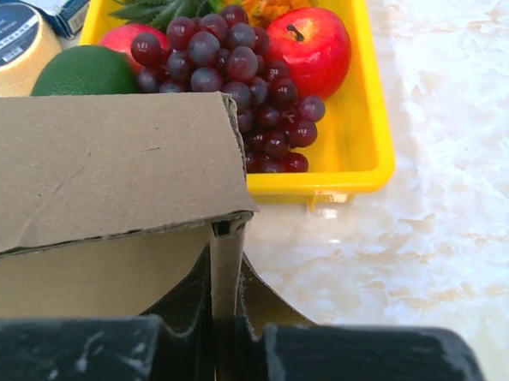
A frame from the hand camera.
> right or left: where does the tape roll at pixel (8,43) have to go to get to the box at pixel (351,154)?
right
> In the camera image, is the tape roll at pixel (8,43) up or down from the box at pixel (351,154)?
up
